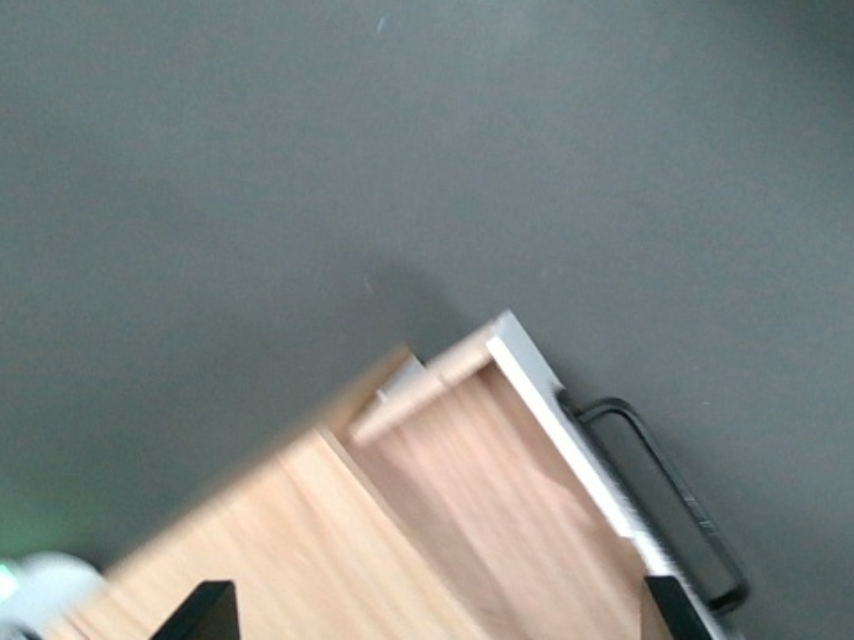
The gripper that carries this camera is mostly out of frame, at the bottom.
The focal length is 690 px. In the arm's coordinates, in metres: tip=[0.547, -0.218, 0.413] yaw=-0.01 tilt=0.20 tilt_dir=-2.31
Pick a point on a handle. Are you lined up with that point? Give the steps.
Handle: at (724, 603)
Where the gripper would land: (522, 377)
Gap right in the image ~ 0.126 m
Gap up in the image ~ -0.163 m
Image right, in the arm's axes = (cos(yaw), sin(yaw)) = (cos(-0.01), sin(-0.01)) = (1.000, -0.010)
Image up, in the arm's axes = (-sin(yaw), cos(yaw)) = (0.010, 1.000)
Move = gap right * image right + gap up * image up = 0.126 * (1.000, -0.010) + (-0.163) * (0.010, 1.000) = (0.124, -0.164) m
New position = tip + move = (0.547, -0.218) + (0.124, -0.164) = (0.671, -0.382) m
Length of the move = sqrt(0.124**2 + (-0.164)**2) = 0.206 m
Lined up (within 0.02 m)? 0.206 >= 0.02, so no
